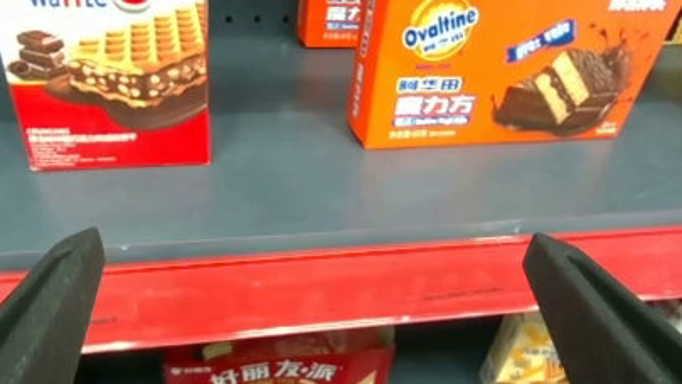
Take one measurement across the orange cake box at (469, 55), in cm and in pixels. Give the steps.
Physical size ~ 17.4 cm
Edges: (357, 55), (657, 55)
Size in pixels = 657 - 357 = 300 px
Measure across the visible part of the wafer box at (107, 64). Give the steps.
Physical size ~ 9.5 cm
Edges: (4, 66), (206, 63)
Size in pixels = sqrt((206 - 4)**2 + (66 - 63)**2) = 202 px
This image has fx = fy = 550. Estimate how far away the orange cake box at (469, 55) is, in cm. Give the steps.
Distance from the camera = focal length * physical size / size in pixels = 550 * 17.4 / 300 = 31.9 cm
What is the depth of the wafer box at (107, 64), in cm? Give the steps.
Distance from the camera = focal length * physical size / size in pixels = 550 * 9.5 / 202 = 25.9 cm
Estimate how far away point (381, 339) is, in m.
0.62
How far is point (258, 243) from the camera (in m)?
0.26
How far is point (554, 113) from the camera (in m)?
0.33
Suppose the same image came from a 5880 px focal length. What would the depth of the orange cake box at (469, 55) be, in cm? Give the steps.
Distance from the camera = focal length * physical size / size in pixels = 5880 * 17.4 / 300 = 341.0 cm
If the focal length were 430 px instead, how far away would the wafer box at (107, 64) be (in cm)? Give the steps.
Distance from the camera = focal length * physical size / size in pixels = 430 * 9.5 / 202 = 20.2 cm
